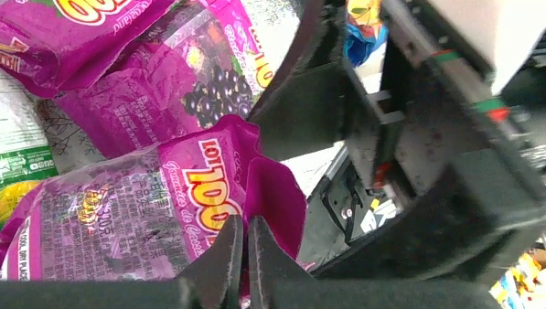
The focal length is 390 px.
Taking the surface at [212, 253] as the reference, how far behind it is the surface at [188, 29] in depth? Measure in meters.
The surface at [188, 29] is farther from the camera than the surface at [212, 253] by 0.164 meters.
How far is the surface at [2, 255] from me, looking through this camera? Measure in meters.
The camera depth at the surface at [2, 255] is 0.146 meters.
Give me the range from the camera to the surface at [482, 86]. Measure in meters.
The camera depth at the surface at [482, 86] is 0.116 meters.
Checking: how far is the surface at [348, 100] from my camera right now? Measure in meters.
Along the camera's viewing axis, the surface at [348, 100] is 0.204 meters out.
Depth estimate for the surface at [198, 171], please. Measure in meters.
Looking through the camera, the surface at [198, 171] is about 0.160 meters away.
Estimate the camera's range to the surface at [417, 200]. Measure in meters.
The surface at [417, 200] lies at roughly 0.111 meters from the camera.
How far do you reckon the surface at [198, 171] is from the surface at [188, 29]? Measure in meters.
The segment joining the surface at [198, 171] and the surface at [188, 29] has a length of 0.140 meters.
